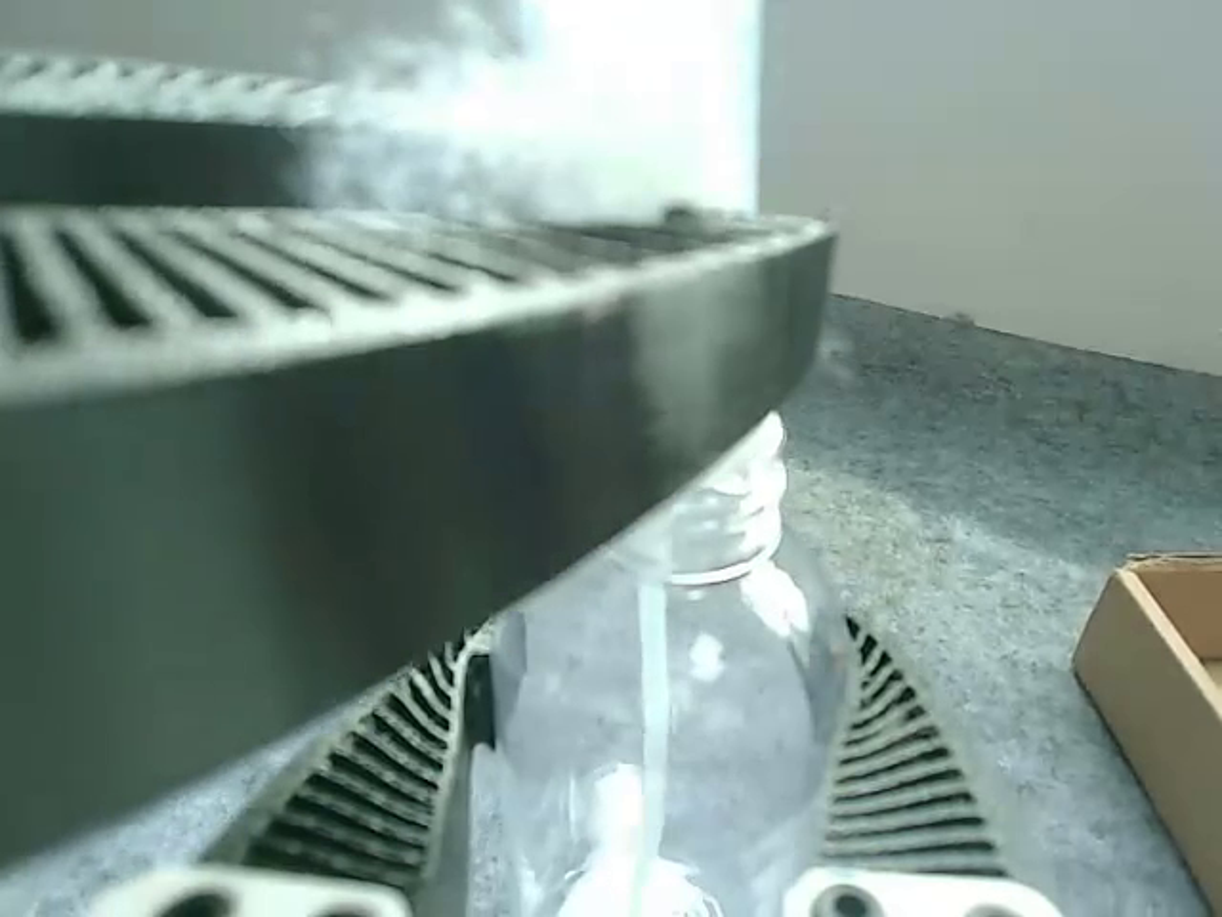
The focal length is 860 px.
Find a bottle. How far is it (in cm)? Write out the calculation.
Pixel: (673, 679)
Edge pixels: (493, 671), (852, 664)
Size in the image = √((852 - 493)² + (671 - 664)²) = 359 px
Actual size ≈ 4.6 cm
Depth = focal length · actual size / size in the image = 860 · 4.6 / 359 = 11.0 cm
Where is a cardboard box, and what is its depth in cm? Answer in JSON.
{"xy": [1148, 660], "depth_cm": 22.9}
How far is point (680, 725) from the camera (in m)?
0.104
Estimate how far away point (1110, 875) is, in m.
0.214
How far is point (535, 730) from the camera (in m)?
0.111
